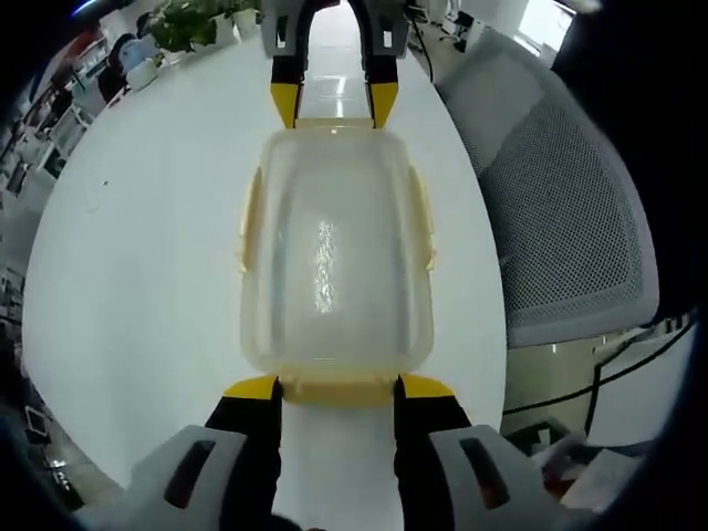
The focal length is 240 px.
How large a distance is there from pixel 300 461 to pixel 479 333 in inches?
7.60

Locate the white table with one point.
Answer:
(134,254)

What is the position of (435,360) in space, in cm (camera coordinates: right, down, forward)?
(7.1, 7.6, 17.4)

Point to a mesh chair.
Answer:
[565,221]

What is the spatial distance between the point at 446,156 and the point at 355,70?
256 millimetres

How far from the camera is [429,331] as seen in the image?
17.8cm

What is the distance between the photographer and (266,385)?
0.091 m

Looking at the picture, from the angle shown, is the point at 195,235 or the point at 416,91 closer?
the point at 195,235

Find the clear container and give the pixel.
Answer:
(334, 251)

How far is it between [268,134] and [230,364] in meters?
0.260

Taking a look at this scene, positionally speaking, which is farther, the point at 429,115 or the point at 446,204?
the point at 429,115

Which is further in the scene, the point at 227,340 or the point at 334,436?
the point at 227,340

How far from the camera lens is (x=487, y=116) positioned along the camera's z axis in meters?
0.243

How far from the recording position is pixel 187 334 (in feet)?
0.573

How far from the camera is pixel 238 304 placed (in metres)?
0.185

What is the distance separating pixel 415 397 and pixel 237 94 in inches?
18.21

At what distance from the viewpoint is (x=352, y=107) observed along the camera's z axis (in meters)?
0.264

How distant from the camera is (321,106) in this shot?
264 millimetres

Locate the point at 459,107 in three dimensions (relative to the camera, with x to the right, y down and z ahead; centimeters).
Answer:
(18.5, -26.8, 29.1)

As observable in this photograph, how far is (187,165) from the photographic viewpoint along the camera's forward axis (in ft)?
0.770
